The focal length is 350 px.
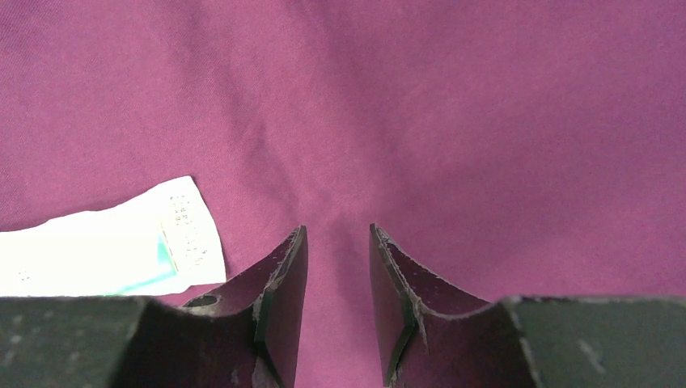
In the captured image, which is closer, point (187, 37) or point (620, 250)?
point (187, 37)

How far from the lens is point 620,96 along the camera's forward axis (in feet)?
0.559

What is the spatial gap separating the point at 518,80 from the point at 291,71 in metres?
0.109

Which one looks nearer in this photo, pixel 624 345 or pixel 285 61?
pixel 624 345

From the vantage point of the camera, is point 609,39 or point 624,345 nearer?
point 624,345

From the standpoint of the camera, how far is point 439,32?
0.160m

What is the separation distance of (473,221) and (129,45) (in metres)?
0.188

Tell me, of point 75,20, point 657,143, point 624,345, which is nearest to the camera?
point 624,345

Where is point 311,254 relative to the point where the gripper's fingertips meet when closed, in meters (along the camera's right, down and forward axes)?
(-0.015, 0.015, 0.039)

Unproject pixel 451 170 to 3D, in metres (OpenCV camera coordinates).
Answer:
(0.056, -0.013, 0.178)

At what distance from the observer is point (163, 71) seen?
0.530 ft

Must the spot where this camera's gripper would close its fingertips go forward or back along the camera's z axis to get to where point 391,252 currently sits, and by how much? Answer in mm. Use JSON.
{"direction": "back", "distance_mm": 39}

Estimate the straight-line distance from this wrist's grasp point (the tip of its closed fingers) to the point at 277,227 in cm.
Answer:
4.7

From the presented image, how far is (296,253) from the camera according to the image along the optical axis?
0.365 feet

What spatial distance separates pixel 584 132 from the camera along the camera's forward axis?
6.88 inches

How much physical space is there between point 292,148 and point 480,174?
0.317ft

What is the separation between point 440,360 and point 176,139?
159 millimetres

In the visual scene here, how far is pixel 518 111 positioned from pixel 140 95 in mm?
183

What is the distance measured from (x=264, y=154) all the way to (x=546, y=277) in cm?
16.9

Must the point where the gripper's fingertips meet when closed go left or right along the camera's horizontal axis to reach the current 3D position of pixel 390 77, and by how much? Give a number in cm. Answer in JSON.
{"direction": "right", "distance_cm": 2.5}

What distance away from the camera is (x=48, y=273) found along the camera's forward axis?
0.183m

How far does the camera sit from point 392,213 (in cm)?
18.3

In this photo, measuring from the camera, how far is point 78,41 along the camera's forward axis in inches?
6.18

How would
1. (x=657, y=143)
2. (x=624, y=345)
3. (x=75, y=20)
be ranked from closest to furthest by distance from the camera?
(x=624, y=345), (x=75, y=20), (x=657, y=143)

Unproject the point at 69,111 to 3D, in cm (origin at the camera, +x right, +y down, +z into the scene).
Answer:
(-12.9, -4.0, 16.5)

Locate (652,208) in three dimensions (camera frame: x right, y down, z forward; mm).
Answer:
(167, 7, 186)

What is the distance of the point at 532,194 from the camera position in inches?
7.20
